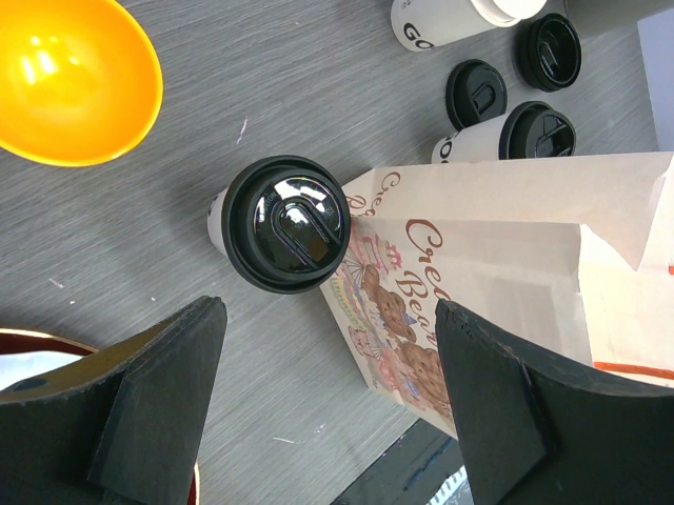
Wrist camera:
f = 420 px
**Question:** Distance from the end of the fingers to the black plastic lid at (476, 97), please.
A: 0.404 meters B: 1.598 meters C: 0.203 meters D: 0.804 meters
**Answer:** A

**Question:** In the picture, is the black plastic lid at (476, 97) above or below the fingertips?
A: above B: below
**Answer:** A

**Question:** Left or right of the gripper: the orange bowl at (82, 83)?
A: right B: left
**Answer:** B

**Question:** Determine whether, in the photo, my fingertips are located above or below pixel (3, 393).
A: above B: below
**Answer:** A

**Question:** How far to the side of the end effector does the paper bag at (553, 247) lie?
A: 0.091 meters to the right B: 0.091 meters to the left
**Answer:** A

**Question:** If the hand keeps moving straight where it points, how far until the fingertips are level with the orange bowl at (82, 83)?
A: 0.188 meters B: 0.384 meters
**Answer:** A

